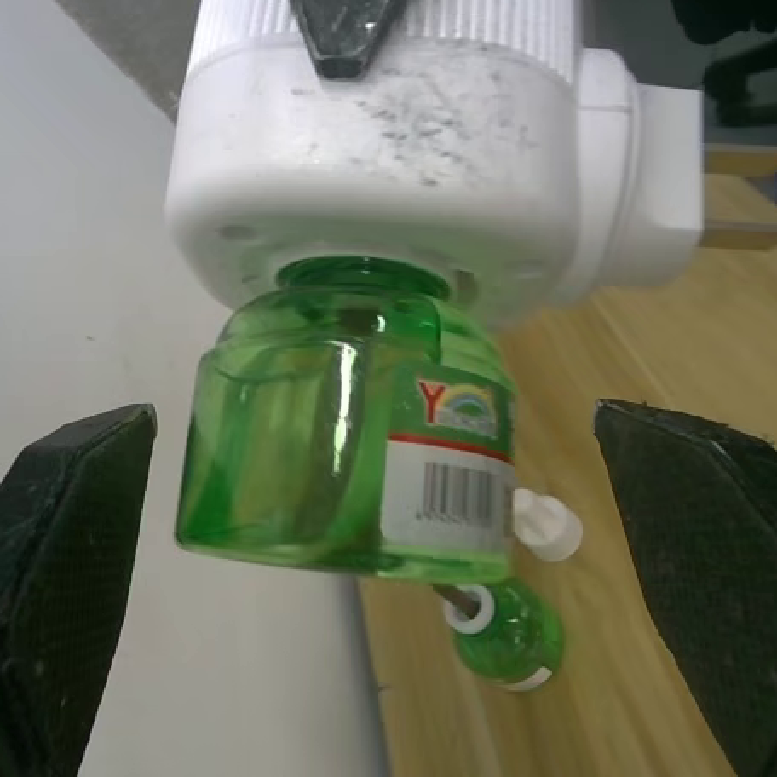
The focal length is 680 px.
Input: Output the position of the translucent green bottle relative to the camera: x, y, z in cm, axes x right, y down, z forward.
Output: (0.4, 0.8, 8.0)
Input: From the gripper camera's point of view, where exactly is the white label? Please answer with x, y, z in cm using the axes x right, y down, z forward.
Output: (1.5, 1.5, 8.0)
